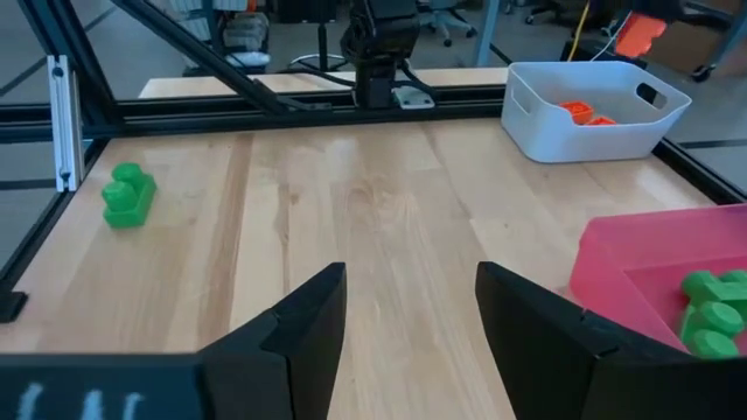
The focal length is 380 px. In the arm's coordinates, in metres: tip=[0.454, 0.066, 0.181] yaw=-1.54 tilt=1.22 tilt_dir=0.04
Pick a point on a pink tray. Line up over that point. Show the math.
Pink tray: pixel (642, 250)
Spot straight below the gripper: below the picture
Error right in the picture ≈ 0.222 m
Error up in the picture ≈ 0.159 m
Picture right, in the arm's axes = (cos(yaw), sin(yaw)) = (cos(-1.54), sin(-1.54)) = (0.031, -1.000)
Picture up, in the arm's axes = (-sin(yaw), cos(yaw)) = (1.000, 0.031)
Move = error right × picture right + error up × picture up = 0.222 × (0.031, -1.000) + 0.159 × (1.000, 0.031) = (0.166, -0.217) m
New position = tip + move = (0.454, 0.066) + (0.166, -0.217) = (0.620, -0.151) m
Distance to move = √(0.166² + (-0.217)²) = 0.273 m
Lined up already (within 0.02 m)? 0.273 ≥ 0.02, so no
